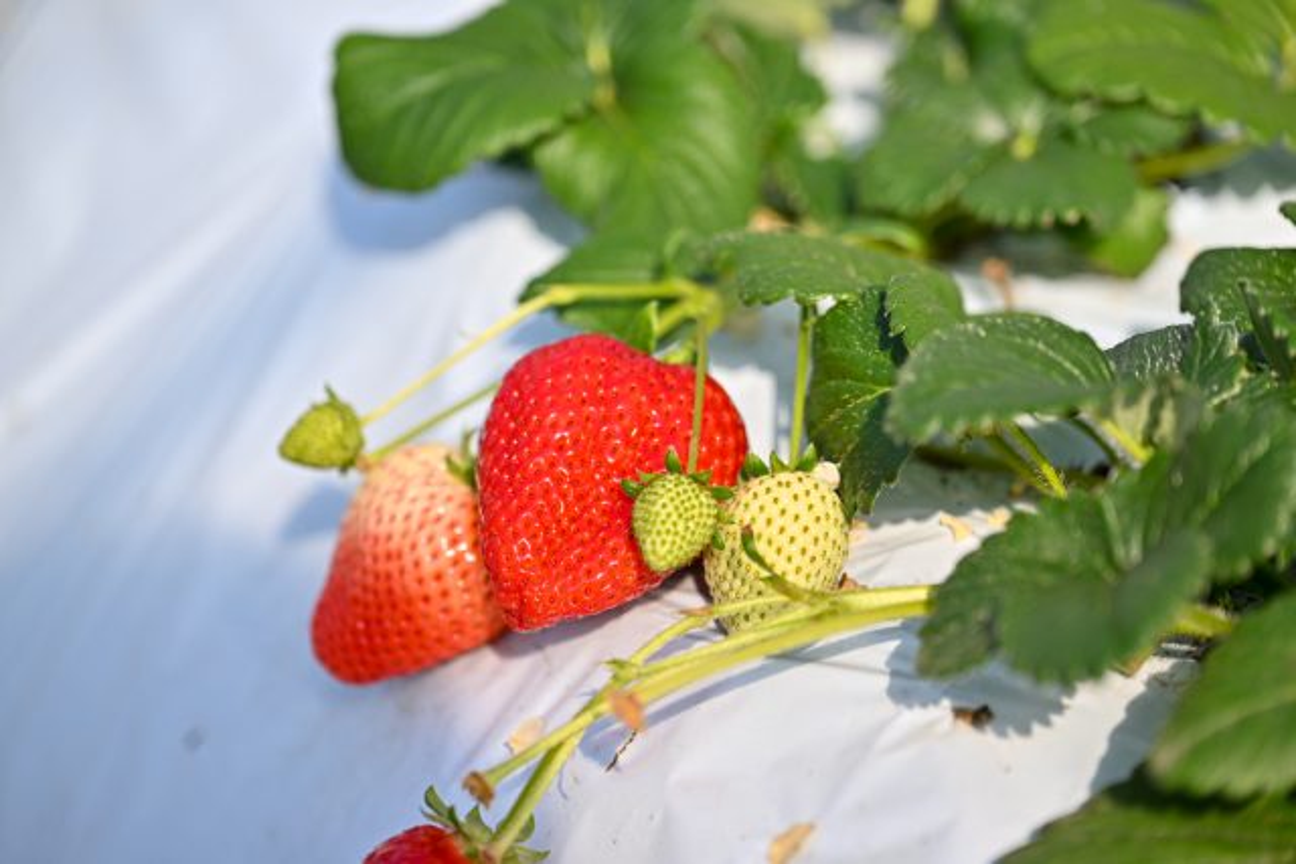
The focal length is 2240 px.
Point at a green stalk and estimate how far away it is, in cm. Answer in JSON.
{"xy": [695, 658], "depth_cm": 35.3}
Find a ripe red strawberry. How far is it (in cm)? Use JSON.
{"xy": [584, 470], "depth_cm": 39.0}
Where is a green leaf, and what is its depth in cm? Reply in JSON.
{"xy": [1070, 585], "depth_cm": 32.6}
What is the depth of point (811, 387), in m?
0.408
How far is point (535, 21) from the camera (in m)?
0.525
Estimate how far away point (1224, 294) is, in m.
0.378
